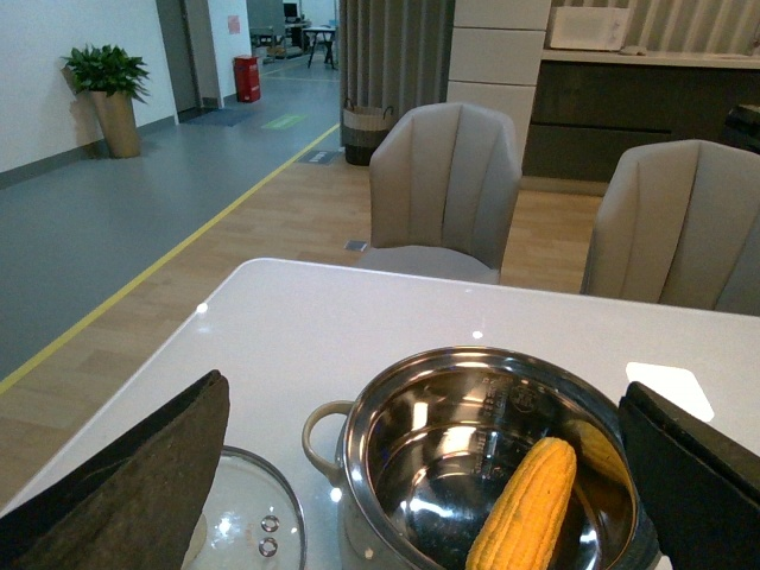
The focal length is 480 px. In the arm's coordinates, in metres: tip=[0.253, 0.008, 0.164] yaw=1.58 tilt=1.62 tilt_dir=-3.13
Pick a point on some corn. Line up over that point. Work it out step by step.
Corn: pixel (525, 505)
Where the gripper would land: below the picture
Offset right in the picture ≈ 0.099 m
Offset up in the picture ≈ 0.147 m
Picture right, in the arm's axes = (cos(yaw), sin(yaw)) = (cos(1.58), sin(1.58)) = (-0.009, 1.000)
Picture up, in the arm's axes = (-sin(yaw), cos(yaw)) = (-1.000, -0.009)
Move = offset right × picture right + offset up × picture up = 0.099 × (-0.009, 1.000) + 0.147 × (-1.000, -0.009) = (-0.148, 0.098) m
Goal = tip + move = (0.253, 0.008) + (-0.148, 0.098) = (0.105, 0.106) m
Distance to move = √((-0.148)² + 0.098²) = 0.178 m
Lined up before moving (within 0.02 m)? 0.178 ≥ 0.02, so no
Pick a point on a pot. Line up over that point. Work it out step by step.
Pot: pixel (392, 410)
Where the gripper would land: below the picture
Offset right in the picture ≈ 0.007 m
Offset up in the picture ≈ 0.244 m
Picture right, in the arm's axes = (cos(yaw), sin(yaw)) = (cos(1.58), sin(1.58)) = (-0.009, 1.000)
Picture up, in the arm's axes = (-sin(yaw), cos(yaw)) = (-1.000, -0.009)
Move = offset right × picture right + offset up × picture up = 0.007 × (-0.009, 1.000) + 0.244 × (-1.000, -0.009) = (-0.244, 0.005) m
Goal = tip + move = (0.253, 0.008) + (-0.244, 0.005) = (0.009, 0.013) m
Distance to move = √((-0.244)² + 0.005²) = 0.244 m
Lined up before moving (within 0.02 m)? 0.244 ≥ 0.02, so no
